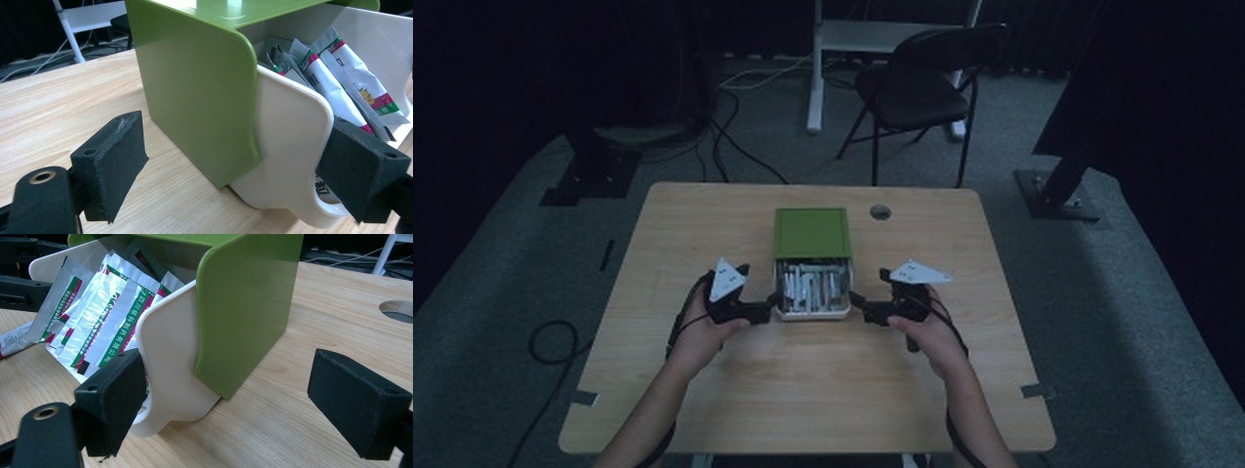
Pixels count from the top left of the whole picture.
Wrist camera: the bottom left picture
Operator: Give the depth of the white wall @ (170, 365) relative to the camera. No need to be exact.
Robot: 0.10m
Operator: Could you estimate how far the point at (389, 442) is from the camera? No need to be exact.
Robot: 0.06m
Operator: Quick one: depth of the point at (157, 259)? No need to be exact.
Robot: 0.21m
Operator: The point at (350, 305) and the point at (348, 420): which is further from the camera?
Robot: The point at (350, 305)
